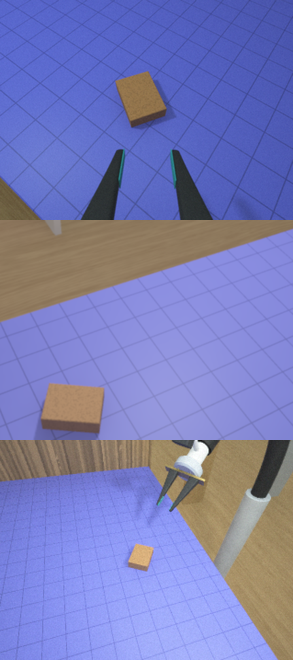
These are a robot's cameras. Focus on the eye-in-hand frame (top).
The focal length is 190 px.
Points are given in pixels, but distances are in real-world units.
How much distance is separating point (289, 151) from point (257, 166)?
52mm

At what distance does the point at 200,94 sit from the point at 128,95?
11.1 centimetres

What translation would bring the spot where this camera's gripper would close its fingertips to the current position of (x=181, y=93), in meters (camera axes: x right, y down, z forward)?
(0.053, -0.057, 0.150)

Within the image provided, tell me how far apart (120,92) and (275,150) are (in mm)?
220

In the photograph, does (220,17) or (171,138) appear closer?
(171,138)

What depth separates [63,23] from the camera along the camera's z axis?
1.173ft

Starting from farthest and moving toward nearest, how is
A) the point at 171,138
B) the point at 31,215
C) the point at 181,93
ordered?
the point at 31,215
the point at 181,93
the point at 171,138

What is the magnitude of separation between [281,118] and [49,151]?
32.2 centimetres

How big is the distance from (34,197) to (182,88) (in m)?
0.24

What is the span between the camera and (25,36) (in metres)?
0.34

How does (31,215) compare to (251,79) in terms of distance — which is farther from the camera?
(31,215)

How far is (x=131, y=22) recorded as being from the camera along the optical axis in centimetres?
36.3

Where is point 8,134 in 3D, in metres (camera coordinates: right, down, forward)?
(-0.184, 0.033, 0.257)

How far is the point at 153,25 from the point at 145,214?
1.017ft

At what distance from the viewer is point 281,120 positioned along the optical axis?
0.27 m

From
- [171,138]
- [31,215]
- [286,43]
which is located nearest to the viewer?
[171,138]

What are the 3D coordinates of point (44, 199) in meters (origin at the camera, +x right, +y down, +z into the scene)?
(-0.117, 0.104, 0.222)

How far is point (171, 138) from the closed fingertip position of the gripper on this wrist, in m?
0.12

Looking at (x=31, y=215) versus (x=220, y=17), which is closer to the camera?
(x=220, y=17)

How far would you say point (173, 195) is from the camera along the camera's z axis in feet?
0.74

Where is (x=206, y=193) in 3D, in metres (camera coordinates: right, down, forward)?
(0.071, 0.099, 0.228)

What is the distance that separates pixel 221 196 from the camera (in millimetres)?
227

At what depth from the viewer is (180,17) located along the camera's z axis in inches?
14.64

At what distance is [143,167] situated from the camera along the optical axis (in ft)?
0.79

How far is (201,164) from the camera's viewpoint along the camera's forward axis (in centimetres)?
24.3

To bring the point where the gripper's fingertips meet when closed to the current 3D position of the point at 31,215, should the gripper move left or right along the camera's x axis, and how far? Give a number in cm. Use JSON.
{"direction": "left", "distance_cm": 56.3}
